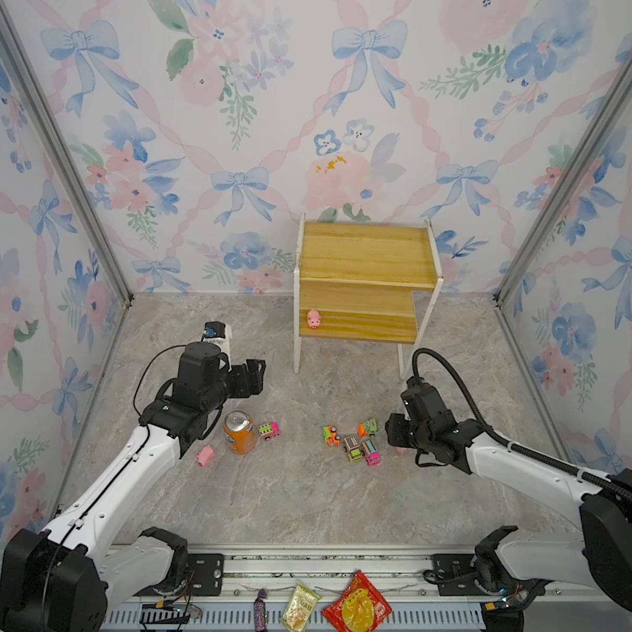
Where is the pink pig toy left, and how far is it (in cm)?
(207, 453), 89.1 cm
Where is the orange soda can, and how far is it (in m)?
(238, 431), 0.835 m
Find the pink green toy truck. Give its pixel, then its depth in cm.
(268, 430), 91.7 cm
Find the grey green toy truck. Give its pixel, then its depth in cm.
(354, 448), 88.8 cm
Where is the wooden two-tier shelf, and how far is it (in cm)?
(378, 283), 79.7 cm
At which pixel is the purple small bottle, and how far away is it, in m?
(261, 592), 0.735 m
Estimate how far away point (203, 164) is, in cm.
94.8
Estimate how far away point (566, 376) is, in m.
0.992
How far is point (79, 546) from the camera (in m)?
0.412
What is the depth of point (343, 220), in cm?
107.2
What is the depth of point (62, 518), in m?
0.435
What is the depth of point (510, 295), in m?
1.226
